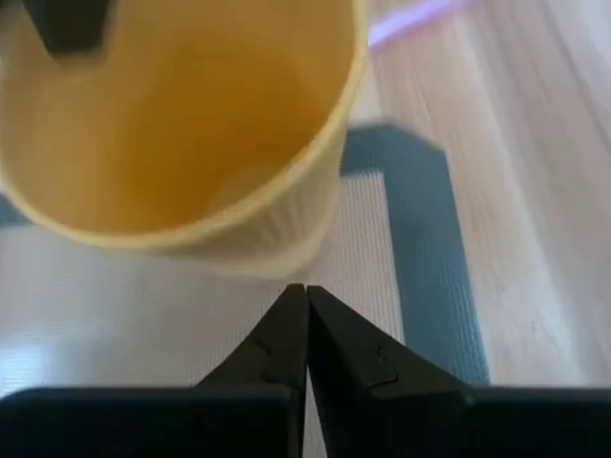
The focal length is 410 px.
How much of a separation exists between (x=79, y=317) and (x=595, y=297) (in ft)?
0.62

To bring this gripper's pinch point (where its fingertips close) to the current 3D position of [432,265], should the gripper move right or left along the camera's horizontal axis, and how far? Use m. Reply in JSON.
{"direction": "right", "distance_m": 0.045}

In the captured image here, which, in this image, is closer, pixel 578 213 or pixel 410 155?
pixel 578 213

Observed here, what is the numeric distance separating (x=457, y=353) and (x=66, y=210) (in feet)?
0.41

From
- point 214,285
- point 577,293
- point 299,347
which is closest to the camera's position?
point 299,347

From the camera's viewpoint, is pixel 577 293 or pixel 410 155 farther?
pixel 410 155

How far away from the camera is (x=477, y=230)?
0.504 ft

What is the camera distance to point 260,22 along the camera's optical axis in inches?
4.65

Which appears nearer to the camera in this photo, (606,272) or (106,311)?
(606,272)

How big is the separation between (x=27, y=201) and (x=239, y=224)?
0.164 feet

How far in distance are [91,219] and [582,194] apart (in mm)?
156

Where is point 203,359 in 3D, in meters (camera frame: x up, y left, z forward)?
(-0.048, 0.038, 0.151)

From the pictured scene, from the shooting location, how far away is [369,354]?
2.76 inches

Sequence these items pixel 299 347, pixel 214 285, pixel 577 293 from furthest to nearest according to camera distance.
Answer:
pixel 214 285 → pixel 577 293 → pixel 299 347

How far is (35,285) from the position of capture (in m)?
0.18

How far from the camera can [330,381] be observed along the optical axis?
8.1 centimetres

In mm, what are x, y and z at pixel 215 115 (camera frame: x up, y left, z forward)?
(41, 33, 149)

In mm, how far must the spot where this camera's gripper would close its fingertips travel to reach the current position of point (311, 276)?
54

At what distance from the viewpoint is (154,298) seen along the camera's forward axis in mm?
165

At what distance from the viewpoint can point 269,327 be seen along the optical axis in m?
0.08

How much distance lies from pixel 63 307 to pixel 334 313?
5.57 inches

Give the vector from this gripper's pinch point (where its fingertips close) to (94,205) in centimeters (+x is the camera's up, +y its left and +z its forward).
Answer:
(2.6, 5.8, 0.0)

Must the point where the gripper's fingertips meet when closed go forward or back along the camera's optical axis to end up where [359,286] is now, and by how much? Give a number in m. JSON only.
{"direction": "forward", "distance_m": 0.047}

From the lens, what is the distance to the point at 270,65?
5.15 inches

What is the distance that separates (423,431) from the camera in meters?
0.04

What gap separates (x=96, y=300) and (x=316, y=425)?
10.4cm

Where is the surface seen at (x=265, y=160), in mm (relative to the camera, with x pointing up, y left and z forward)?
(28, 17, 173)
